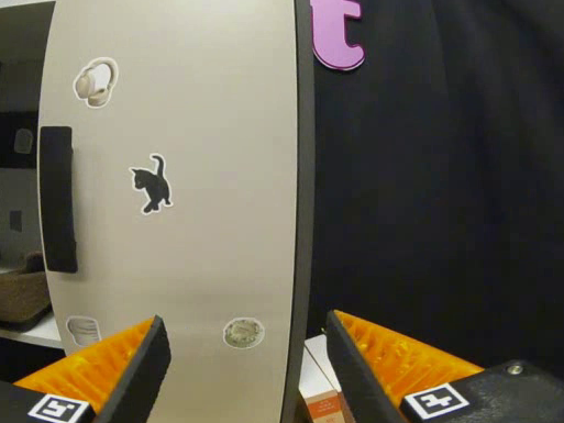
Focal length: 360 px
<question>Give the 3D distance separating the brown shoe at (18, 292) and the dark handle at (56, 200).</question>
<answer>They're about 17.1 centimetres apart.</answer>
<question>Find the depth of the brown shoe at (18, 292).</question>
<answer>Approximately 30.1 centimetres.</answer>
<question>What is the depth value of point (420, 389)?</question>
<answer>Roughly 9.1 centimetres from the viewpoint.</answer>
